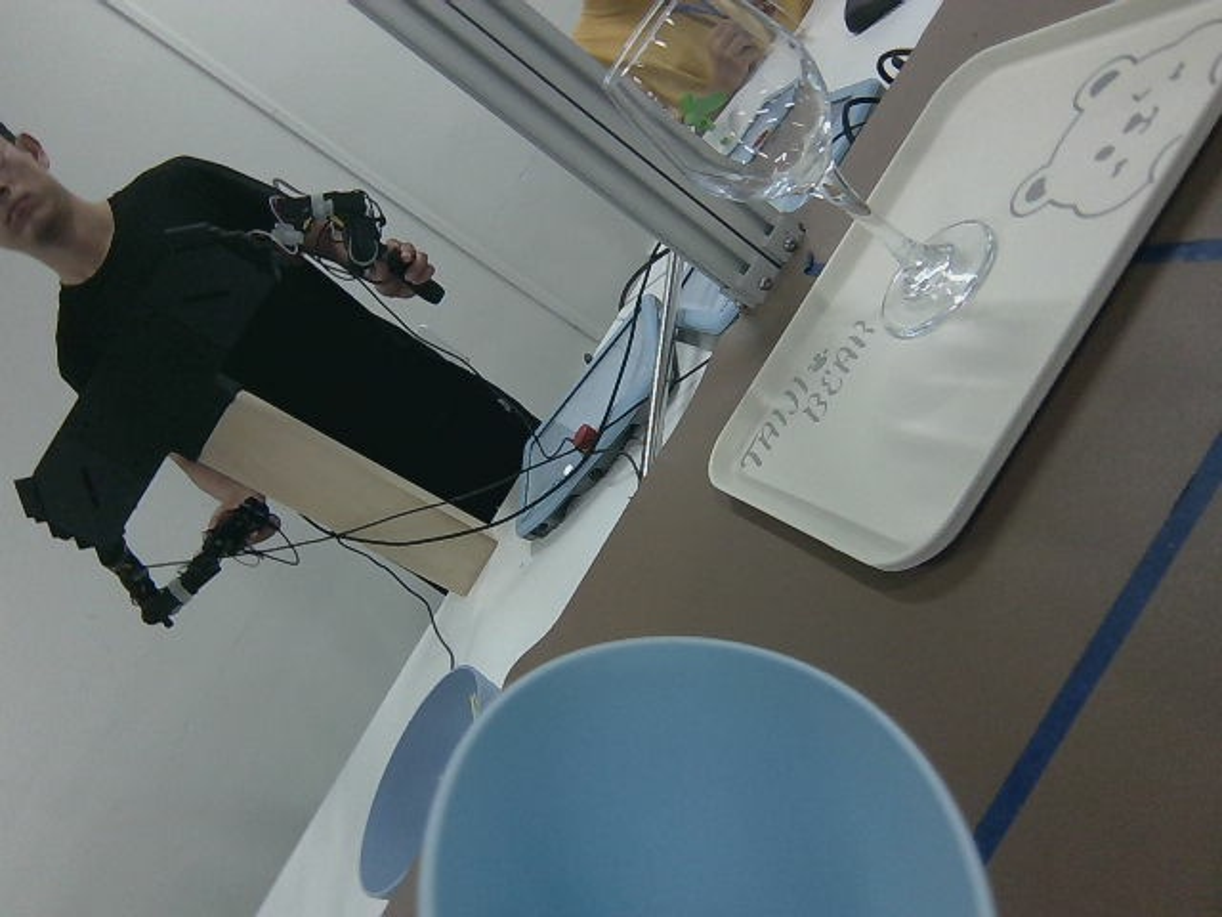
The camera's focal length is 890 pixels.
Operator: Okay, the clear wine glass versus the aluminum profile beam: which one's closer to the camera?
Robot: the clear wine glass
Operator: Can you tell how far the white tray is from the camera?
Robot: 0.428 m
